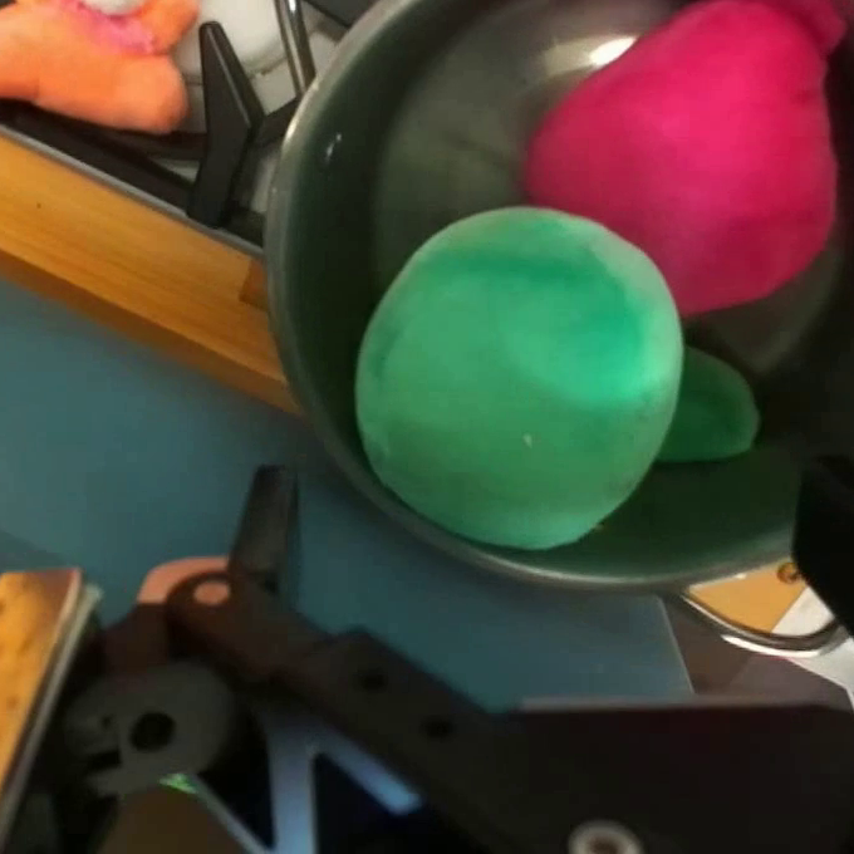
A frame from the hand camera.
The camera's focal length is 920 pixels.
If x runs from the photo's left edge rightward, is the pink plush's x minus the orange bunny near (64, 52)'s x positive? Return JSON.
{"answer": "yes"}
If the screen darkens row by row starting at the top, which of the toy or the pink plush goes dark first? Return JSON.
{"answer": "the pink plush"}
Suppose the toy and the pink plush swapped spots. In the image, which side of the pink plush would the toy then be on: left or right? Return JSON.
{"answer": "right"}
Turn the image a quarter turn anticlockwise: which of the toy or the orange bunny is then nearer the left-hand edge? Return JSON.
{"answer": "the orange bunny"}
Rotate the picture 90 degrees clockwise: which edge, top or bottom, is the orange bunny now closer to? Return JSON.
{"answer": "top"}
